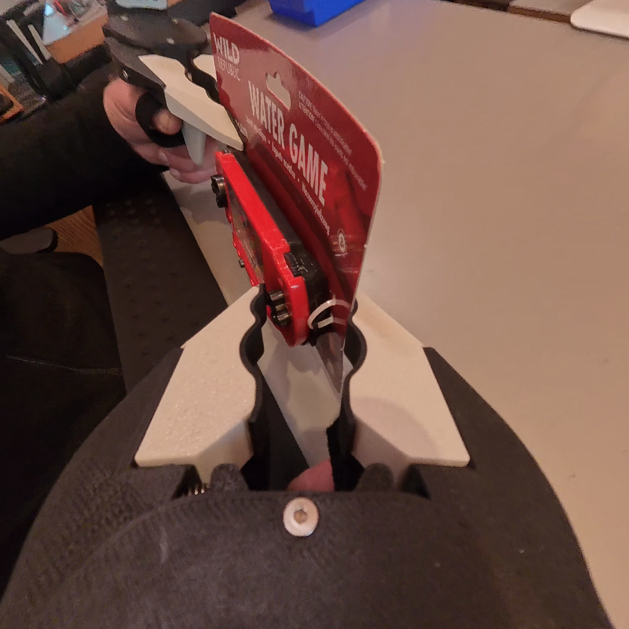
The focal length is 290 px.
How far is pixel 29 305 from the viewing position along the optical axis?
27.4cm

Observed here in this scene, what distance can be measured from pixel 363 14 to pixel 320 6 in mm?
75

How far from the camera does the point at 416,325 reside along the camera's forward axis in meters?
0.218

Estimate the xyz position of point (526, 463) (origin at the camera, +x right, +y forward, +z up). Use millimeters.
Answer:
(45, 63, -31)

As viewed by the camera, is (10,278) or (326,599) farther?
(10,278)

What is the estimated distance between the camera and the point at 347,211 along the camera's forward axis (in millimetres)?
101

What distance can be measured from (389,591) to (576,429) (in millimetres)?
186

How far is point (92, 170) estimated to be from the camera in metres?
0.319

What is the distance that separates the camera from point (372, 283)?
9.58 inches

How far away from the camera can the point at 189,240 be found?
0.304m

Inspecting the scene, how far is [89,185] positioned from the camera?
1.089ft

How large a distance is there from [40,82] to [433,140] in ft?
8.253

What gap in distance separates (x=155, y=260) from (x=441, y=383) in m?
0.292

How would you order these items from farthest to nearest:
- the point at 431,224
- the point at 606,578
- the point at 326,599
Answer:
the point at 431,224 → the point at 606,578 → the point at 326,599

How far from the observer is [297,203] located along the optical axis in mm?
139

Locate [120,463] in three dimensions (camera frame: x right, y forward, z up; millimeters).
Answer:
(-40, 59, -31)

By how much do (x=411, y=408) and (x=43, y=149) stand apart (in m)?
0.435

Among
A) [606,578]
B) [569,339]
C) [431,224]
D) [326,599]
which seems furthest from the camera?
[431,224]

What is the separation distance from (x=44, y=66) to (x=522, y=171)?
2.748m

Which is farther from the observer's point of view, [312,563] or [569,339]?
[569,339]

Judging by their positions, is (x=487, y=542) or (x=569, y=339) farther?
(x=569, y=339)

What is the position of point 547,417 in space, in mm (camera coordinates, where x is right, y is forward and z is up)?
(134, 173, -59)

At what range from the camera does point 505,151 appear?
0.919 feet
